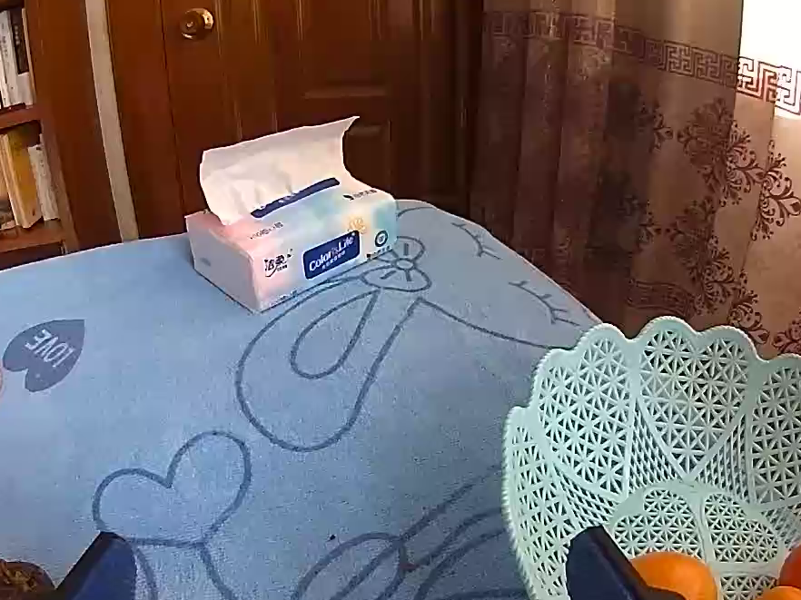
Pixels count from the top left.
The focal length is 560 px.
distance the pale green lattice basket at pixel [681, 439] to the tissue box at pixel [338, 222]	25 cm
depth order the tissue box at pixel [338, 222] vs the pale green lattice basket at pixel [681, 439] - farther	The tissue box
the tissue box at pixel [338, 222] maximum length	15 cm
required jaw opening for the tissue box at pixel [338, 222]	6 cm
